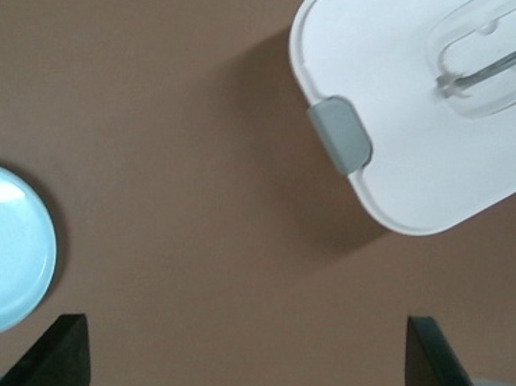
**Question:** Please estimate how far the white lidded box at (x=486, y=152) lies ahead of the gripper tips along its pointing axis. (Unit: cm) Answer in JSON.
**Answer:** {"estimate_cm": 31.3}

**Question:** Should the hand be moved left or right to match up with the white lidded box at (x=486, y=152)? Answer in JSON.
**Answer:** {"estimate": "right"}

